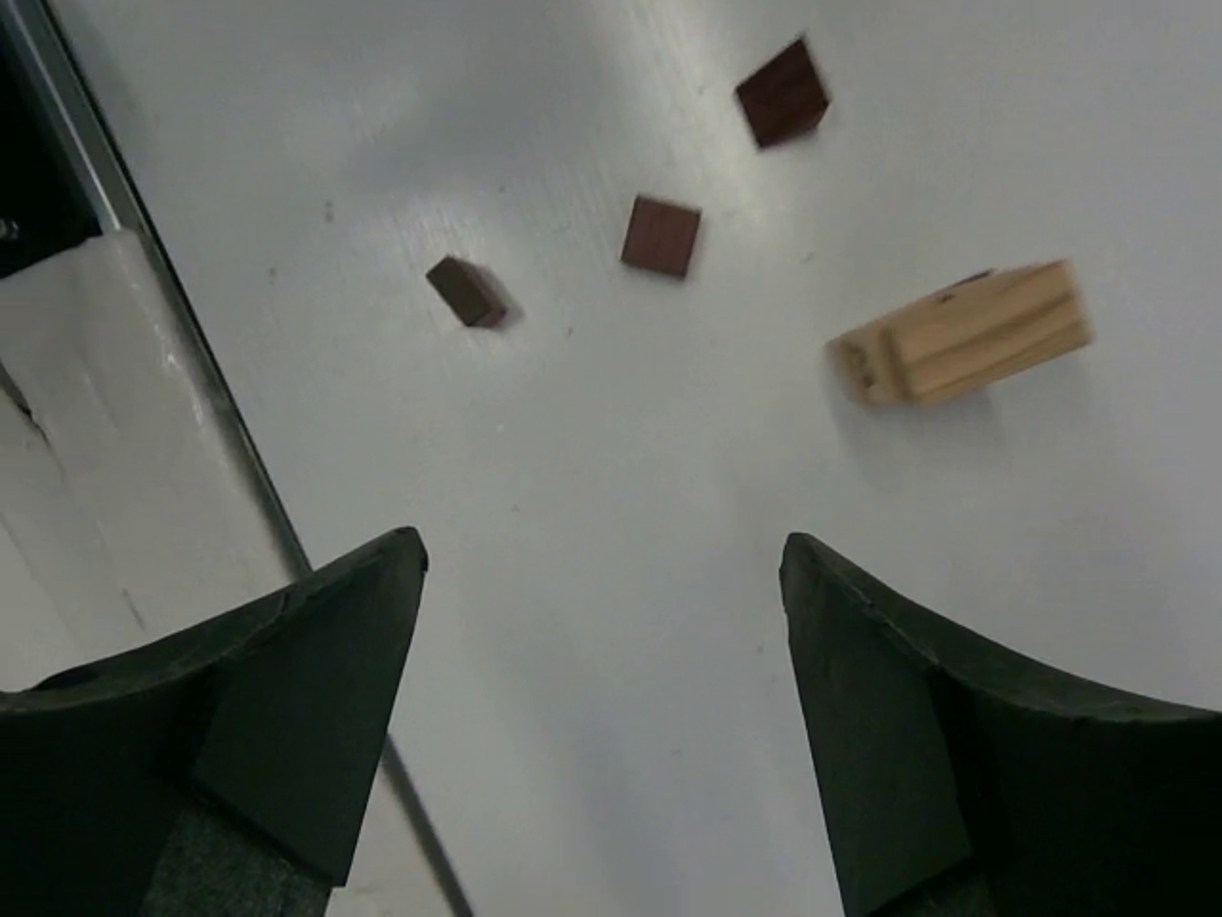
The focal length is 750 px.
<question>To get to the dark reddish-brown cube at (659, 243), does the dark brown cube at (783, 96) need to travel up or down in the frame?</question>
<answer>down</answer>
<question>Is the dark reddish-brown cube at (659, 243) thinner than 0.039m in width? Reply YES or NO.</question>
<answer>YES</answer>
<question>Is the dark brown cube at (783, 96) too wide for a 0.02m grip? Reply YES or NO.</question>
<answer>YES</answer>
